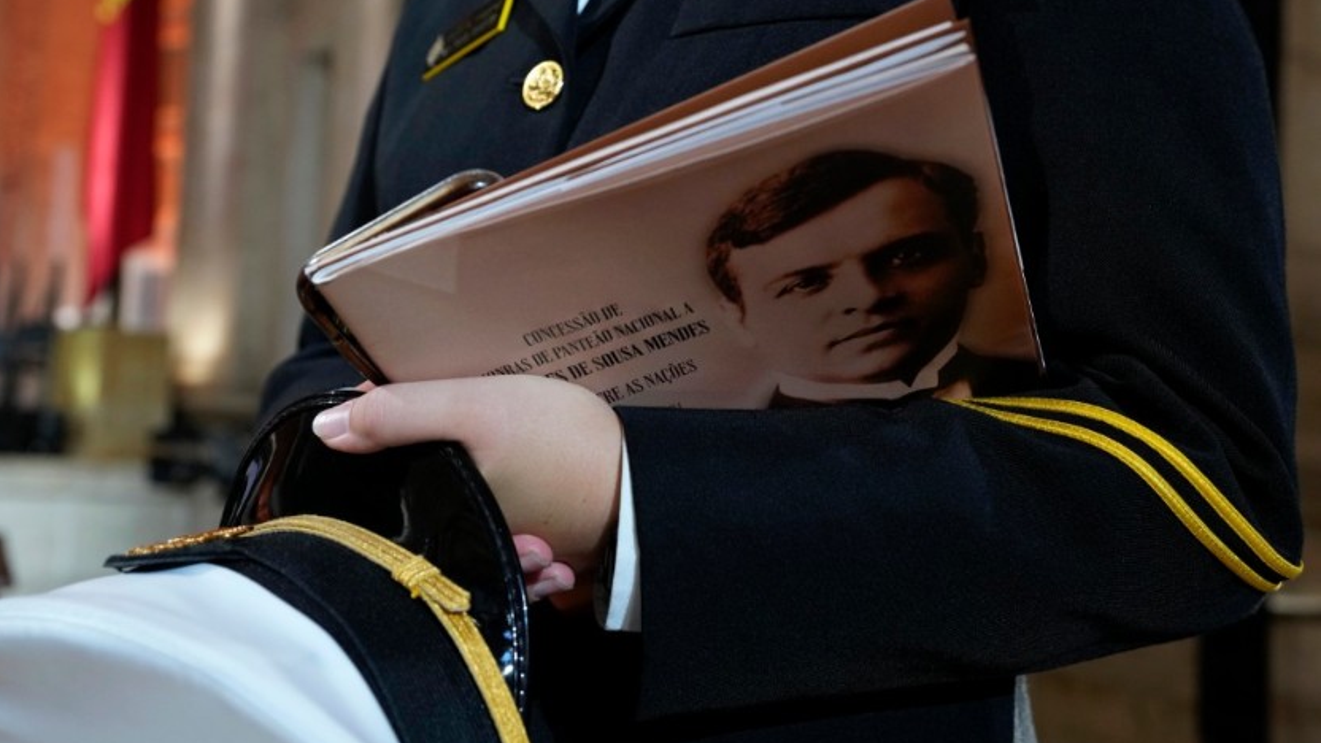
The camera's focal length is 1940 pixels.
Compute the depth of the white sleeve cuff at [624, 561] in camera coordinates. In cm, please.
73.4
